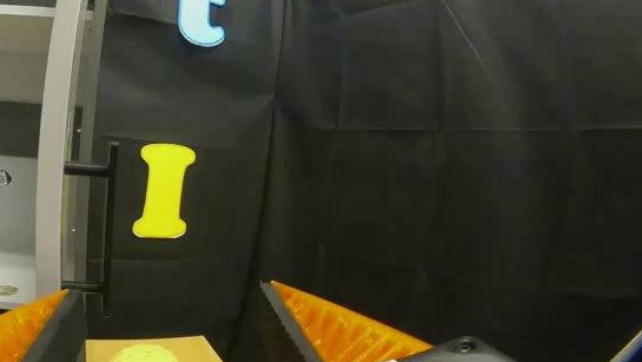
point (163, 114) z distance from camera: 999 millimetres
distance between point (167, 113) and point (277, 182): 424 millimetres
point (167, 113) z distance from camera: 1007 millimetres
distance point (412, 305) to point (206, 291): 670 millimetres
camera range to point (206, 291): 1164 millimetres
point (163, 114) to point (345, 261) dist: 696 millimetres
distance camera to point (412, 305): 849 millimetres
extra camera distance point (277, 182) compared to point (25, 91): 664 millimetres
